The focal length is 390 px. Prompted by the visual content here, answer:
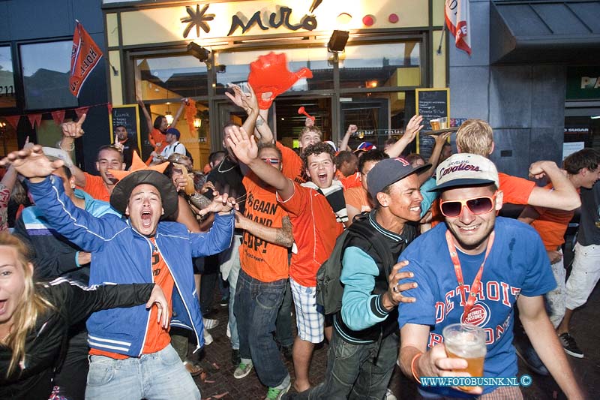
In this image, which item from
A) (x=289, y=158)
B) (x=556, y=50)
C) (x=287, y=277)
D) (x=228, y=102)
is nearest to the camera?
(x=287, y=277)

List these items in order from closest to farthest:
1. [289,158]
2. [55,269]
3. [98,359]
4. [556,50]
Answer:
[98,359] < [55,269] < [289,158] < [556,50]

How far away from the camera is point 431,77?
876 cm

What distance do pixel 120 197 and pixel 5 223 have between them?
2453 mm

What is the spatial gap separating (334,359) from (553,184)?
6.80ft

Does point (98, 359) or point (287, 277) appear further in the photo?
point (287, 277)

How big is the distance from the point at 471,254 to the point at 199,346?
191 centimetres

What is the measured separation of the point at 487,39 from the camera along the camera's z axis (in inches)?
339

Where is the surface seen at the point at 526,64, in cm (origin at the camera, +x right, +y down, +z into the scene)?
(500, -299, 857)

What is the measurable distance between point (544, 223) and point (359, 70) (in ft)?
20.5

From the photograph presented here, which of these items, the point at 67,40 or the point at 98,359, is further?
the point at 67,40

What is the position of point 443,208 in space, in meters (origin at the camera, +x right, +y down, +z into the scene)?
(0.77, 0.04, 2.09)

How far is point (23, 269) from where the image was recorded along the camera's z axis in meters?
2.05

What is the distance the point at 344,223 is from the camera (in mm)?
3852

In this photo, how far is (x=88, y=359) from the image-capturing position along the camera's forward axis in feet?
9.32

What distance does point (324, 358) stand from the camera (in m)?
4.44

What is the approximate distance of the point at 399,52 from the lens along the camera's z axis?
9117 mm

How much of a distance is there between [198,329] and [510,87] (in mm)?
8644

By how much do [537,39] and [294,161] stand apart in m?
6.09

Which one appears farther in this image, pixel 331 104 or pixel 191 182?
pixel 331 104

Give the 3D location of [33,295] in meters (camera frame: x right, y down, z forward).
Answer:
(-1.42, 0.51, 2.08)

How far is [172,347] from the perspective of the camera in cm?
271

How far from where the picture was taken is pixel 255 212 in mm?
3838
